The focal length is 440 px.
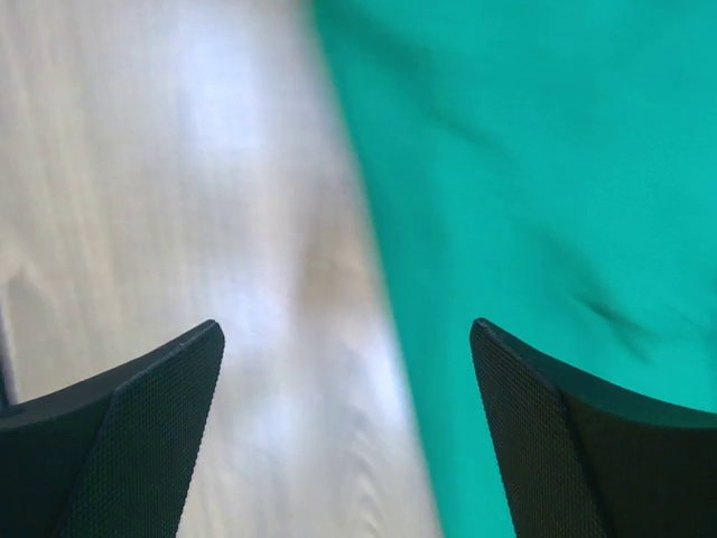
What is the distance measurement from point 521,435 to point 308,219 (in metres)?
0.152

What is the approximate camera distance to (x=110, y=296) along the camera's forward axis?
0.753 feet

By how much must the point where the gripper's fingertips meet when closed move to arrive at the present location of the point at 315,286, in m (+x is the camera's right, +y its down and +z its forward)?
(-0.018, -0.012, 0.080)

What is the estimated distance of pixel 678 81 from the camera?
0.208 meters

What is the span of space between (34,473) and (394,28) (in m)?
0.209

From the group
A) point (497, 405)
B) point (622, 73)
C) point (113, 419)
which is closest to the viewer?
point (113, 419)

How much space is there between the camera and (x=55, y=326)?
0.761 ft

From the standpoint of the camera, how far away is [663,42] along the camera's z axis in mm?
205

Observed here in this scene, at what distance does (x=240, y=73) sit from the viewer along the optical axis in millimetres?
211

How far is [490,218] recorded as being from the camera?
0.220 m

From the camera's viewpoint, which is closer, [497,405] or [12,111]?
[497,405]

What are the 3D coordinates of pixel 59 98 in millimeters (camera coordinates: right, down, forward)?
(-148, -85, 213)

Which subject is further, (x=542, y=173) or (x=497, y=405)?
(x=542, y=173)

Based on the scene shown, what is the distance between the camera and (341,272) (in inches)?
8.98

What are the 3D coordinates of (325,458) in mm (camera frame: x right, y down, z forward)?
(-20, 105, 246)

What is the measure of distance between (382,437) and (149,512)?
0.162m

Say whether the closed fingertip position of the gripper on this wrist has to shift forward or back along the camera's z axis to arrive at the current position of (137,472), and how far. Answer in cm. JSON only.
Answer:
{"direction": "back", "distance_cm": 5.6}

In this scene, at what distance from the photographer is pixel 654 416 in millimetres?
67

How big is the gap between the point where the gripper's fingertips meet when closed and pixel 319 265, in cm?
8.3

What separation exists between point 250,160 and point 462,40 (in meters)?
0.116

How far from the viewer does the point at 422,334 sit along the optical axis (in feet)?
0.755

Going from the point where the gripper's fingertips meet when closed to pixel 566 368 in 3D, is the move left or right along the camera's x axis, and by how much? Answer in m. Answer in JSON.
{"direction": "right", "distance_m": 0.053}

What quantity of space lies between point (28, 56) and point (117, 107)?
0.153 feet

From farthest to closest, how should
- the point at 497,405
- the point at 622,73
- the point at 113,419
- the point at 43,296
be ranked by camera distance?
1. the point at 43,296
2. the point at 622,73
3. the point at 497,405
4. the point at 113,419

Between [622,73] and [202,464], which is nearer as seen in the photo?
[622,73]

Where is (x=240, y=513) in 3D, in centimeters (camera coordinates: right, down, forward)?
(-7.0, 14.0, 25.1)
